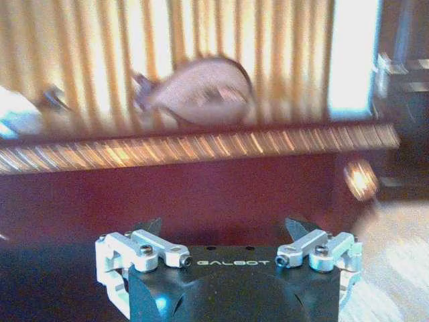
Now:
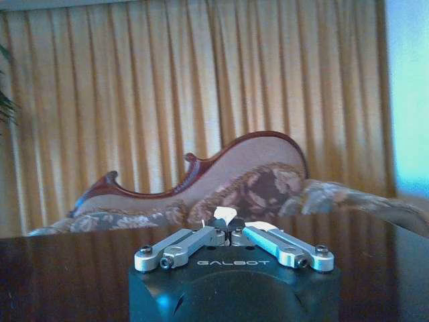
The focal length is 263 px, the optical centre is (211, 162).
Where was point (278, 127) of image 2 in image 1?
[232, 58]
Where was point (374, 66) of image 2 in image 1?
[327, 2]
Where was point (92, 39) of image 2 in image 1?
out of view
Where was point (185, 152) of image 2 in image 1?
[137, 78]
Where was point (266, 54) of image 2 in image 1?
out of view
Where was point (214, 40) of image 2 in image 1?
out of view
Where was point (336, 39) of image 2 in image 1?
out of view
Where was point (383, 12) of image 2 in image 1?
out of view
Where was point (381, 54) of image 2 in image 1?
out of view
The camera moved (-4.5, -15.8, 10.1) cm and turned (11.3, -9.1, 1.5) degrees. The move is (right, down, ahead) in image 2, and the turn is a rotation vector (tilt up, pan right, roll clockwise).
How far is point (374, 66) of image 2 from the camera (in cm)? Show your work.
Same point in image 1: (327, 2)
Lens distortion: small
With the camera's turn undone = (327, 2) rotated by (-11.3, 9.1, -1.5) degrees = (363, 53)
Disparity in y = 53 − 66 = -13 px
Pixels from centre = 53 − 162 = -109 px
Depth = (focal length × move down − pixels from centre × move ahead) / disparity = (263 × (-15.8) − (-109) × 10.1) / (-13) = (-4155.4 − (-1100.9)) / (-13) = -3054.5 / (-13) = 235.0 cm
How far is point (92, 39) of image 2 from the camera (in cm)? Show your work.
Same point in image 1: out of view, so can't triangulate
Estimated depth ≈ 231.9 cm
